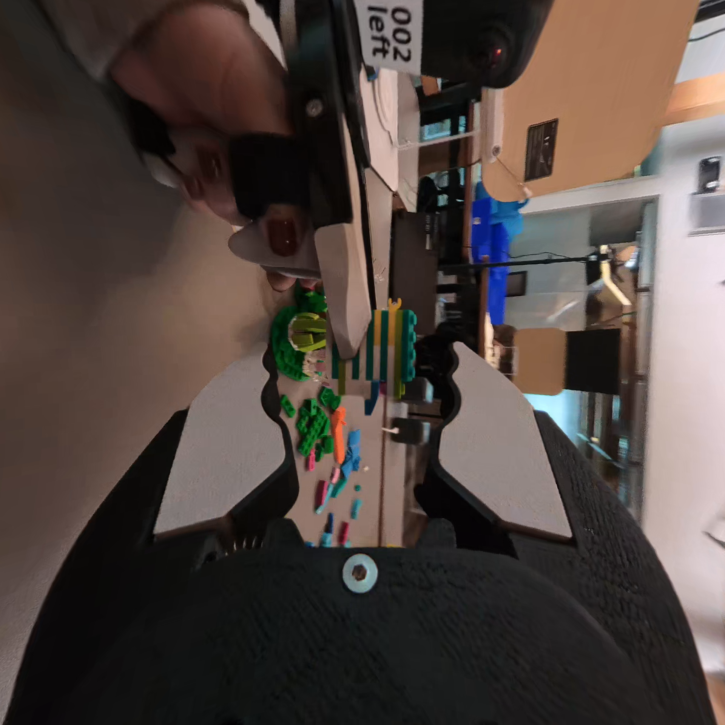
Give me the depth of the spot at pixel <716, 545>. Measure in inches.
around 114.2 in

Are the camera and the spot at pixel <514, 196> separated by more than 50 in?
no

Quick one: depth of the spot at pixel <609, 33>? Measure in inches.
around 14.4 in

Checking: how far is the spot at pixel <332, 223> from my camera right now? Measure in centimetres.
around 11.1 cm

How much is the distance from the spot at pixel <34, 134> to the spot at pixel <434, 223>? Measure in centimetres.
around 62.0 cm

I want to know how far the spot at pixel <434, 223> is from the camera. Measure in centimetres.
around 63.5 cm

